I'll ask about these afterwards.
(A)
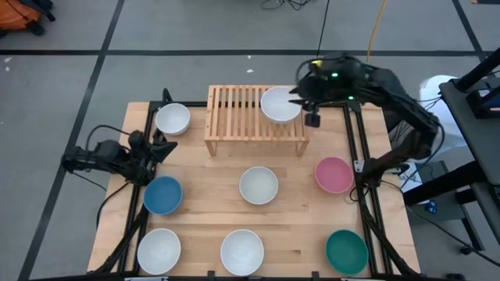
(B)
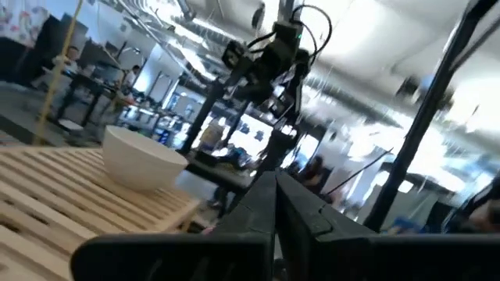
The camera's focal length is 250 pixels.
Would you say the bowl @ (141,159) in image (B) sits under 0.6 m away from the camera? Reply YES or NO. YES
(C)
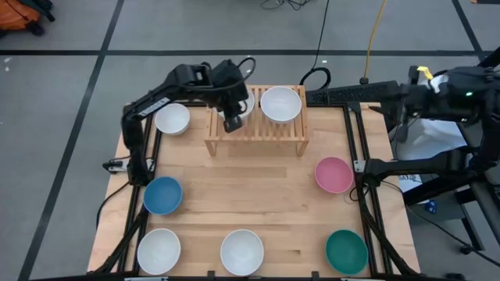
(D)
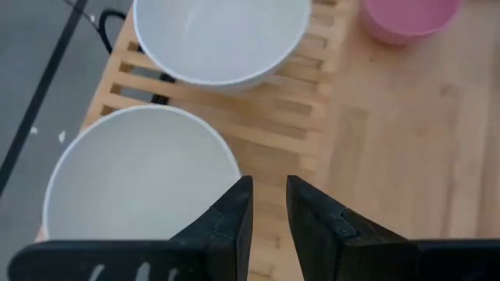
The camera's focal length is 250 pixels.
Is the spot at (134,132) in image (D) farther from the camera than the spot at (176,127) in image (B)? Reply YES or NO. NO
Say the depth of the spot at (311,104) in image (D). 0.26 m
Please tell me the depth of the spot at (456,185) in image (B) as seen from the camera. 3.63 m
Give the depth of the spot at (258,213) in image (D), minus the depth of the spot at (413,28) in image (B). -2.11 m
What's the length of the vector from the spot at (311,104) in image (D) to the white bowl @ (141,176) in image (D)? 0.18 m
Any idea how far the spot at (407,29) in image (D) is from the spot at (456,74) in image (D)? 0.11 m
